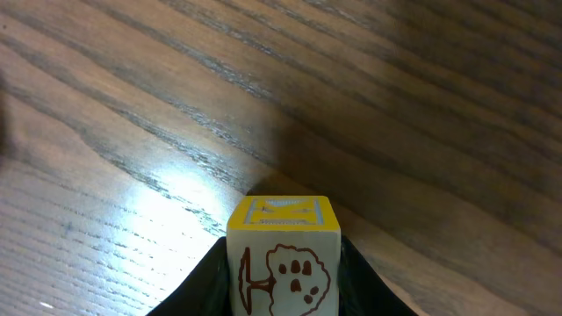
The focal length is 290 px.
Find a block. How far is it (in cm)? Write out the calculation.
Pixel: (284, 233)
Edges: (227, 255), (339, 255)
Span in the image = 339 - 227 = 112 px
Actual span ≈ 3.0 cm
Distance from the camera = focal length · actual span / span in the image = 290 · 3.0 / 112 = 7.8 cm
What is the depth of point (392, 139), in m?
0.101
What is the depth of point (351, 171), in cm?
10.3
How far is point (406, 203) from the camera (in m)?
0.105
